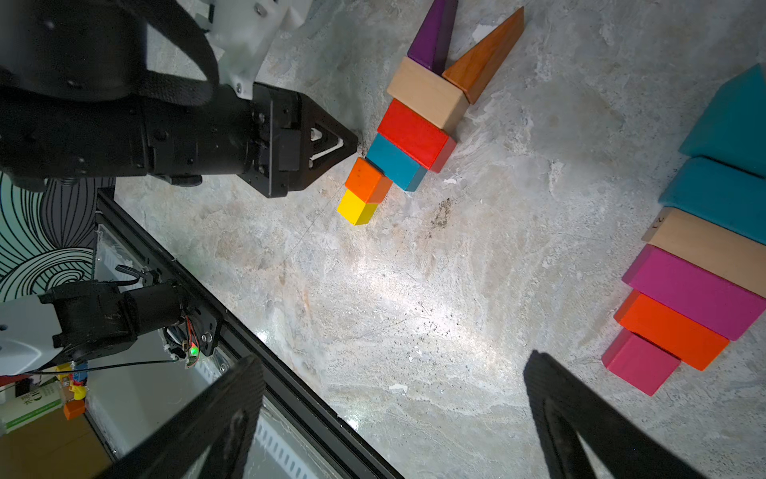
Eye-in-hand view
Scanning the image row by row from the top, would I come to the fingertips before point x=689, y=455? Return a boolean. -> True.
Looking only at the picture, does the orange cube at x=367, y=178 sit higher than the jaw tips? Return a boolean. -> True.
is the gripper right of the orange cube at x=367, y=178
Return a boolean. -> True
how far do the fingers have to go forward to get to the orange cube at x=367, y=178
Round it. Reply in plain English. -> Something like 18 cm.
